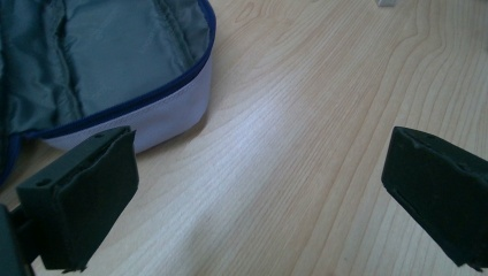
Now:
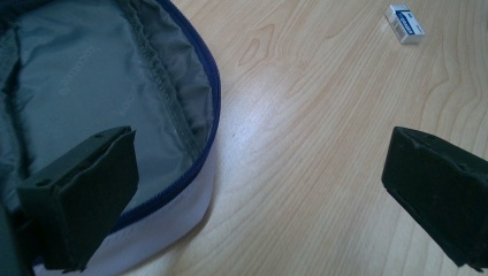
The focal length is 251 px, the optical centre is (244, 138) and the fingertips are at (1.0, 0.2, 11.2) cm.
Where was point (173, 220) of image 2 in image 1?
[177, 110]
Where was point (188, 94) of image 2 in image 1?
[192, 37]
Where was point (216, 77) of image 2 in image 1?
[214, 21]
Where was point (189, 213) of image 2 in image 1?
[190, 112]
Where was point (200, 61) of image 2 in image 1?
[202, 11]
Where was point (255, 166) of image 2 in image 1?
[244, 92]
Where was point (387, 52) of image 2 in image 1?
[364, 12]
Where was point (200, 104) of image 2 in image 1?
[201, 41]
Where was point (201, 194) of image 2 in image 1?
[199, 100]
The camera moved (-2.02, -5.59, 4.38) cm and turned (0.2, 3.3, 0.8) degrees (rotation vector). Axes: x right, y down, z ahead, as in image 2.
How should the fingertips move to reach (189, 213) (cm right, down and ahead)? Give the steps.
Match in image 1: (190, 112)
Lens distortion: small
Corrected for the turn = (190, 112) rotated by (-0.2, -3.3, -0.8) degrees = (174, 113)
Disparity in y = 113 - 213 = -100 px
Pixels from centre = 113 - 138 = -25 px
Depth = (focal length · move down - pixels from centre · move ahead) / disparity = (251 · (-5.59) - (-25) · 4.38) / (-100) = (-1403.09 - (-109.5)) / (-100) = -1293.59 / (-100) = 12.9 cm
Right of the camera = (x - centre x) · depth / focal length = (189 - 244) · 12.9 / 251 = -2.8 cm
Down from the camera = (y - centre y) · depth / focal length = (213 - 138) · 12.9 / 251 = 3.9 cm
Offset = (right, down, depth) - fingertips = (-2.8, 3.9, 12.9) - (1.0, 0.2, 11.2) = (-3.8, 3.7, 1.7) cm
Would the fingertips close on that exact spot? no
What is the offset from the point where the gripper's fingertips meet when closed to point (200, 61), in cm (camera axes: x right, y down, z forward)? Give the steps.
Match in image 1: (202, 11)
Lens distortion: small
Corrected for the turn = (202, 11) rotated by (-0.2, -3.3, -0.8) degrees = (185, 11)
Disparity in y = 11 - 61 = -50 px
Pixels from centre = 11 - 138 = -127 px
Depth = (focal length · move down - pixels from centre · move ahead) / disparity = (251 · (-5.59) - (-127) · 4.38) / (-50) = (-1403.09 - (-556.26)) / (-50) = -846.83 / (-50) = 16.9 cm
Right of the camera = (x - centre x) · depth / focal length = (200 - 244) · 16.9 / 251 = -3.0 cm
Down from the camera = (y - centre y) · depth / focal length = (61 - 138) · 16.9 / 251 = -5.2 cm
Offset = (right, down, depth) - fingertips = (-3.0, -5.2, 16.9) - (1.0, 0.2, 11.2) = (-4.0, -5.4, 5.7) cm
Would the fingertips close on that exact spot? no
